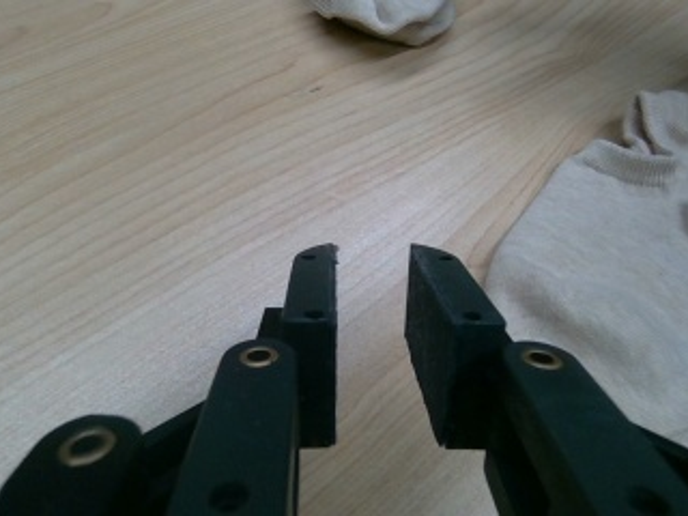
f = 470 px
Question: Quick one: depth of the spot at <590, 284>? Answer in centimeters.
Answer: 16.8 cm.

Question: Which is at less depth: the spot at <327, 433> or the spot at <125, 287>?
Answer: The spot at <327, 433>.

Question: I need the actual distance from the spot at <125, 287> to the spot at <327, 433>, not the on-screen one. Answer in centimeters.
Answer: 9.9 cm.

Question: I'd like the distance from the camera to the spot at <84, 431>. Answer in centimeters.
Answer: 5.8 cm.

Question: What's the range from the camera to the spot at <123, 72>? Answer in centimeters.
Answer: 20.7 cm.

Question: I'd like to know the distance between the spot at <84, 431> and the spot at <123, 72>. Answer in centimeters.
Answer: 19.6 cm.

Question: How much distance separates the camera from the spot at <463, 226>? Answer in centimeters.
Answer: 17.8 cm.

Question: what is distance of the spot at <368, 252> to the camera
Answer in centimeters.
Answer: 16.7 cm.

